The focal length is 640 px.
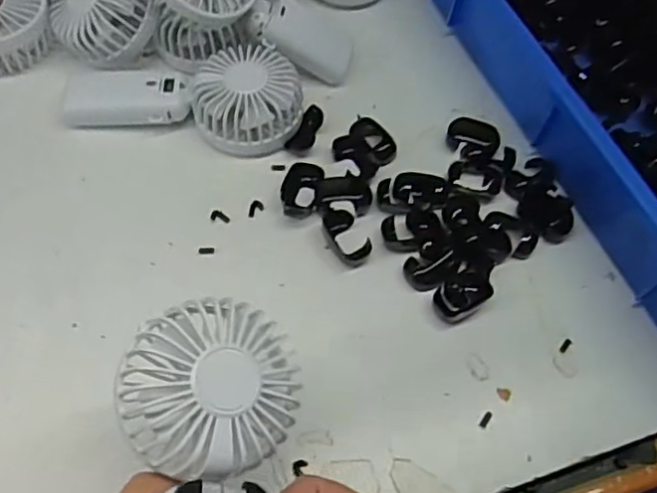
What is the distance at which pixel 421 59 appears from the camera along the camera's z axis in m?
0.601

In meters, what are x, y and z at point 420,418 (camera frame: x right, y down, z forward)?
(0.060, 0.113, 0.420)

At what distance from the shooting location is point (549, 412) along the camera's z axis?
16.97 inches

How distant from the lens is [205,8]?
47.8 cm

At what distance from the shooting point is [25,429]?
1.287 feet

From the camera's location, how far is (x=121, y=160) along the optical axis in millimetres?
500

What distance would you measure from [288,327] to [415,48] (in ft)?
1.032

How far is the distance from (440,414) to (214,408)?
187 millimetres

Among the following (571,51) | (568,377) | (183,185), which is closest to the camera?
(568,377)

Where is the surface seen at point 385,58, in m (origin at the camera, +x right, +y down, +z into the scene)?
(0.054, -0.176, 0.599)

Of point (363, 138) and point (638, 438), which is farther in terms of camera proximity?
point (363, 138)

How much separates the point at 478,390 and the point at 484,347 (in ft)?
0.102

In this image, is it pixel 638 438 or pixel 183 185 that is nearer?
pixel 638 438

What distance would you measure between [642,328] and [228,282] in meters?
0.306

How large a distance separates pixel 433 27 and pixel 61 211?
0.382 meters

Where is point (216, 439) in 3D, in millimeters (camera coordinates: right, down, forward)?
(-50, 86, 285)

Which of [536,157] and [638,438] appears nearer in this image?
[638,438]

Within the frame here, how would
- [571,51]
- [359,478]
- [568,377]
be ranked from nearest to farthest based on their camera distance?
[359,478] < [568,377] < [571,51]

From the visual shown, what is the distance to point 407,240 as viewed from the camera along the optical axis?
0.476 metres

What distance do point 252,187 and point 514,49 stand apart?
0.794ft

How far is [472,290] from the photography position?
457mm

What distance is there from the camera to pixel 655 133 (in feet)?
1.759

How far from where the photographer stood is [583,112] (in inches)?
18.38
